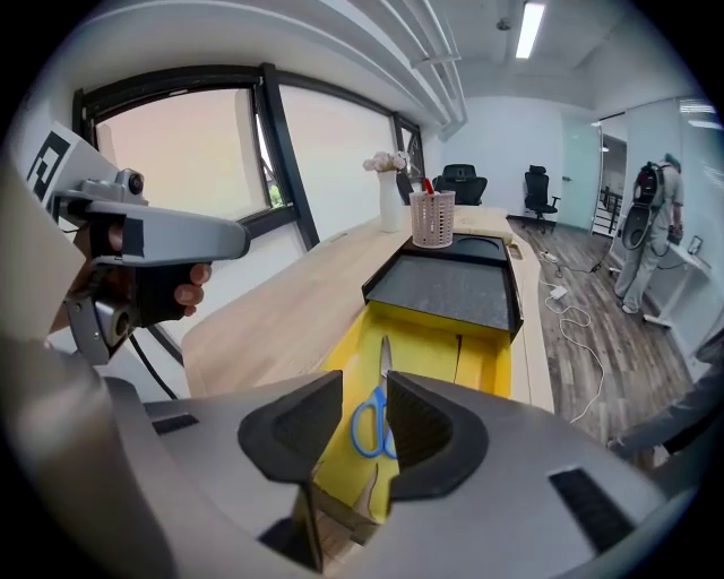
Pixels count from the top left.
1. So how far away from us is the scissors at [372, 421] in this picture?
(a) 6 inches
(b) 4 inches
a
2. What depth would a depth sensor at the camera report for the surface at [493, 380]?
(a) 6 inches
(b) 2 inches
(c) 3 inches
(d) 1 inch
a
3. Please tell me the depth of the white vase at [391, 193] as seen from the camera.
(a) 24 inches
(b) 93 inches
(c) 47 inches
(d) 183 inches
a
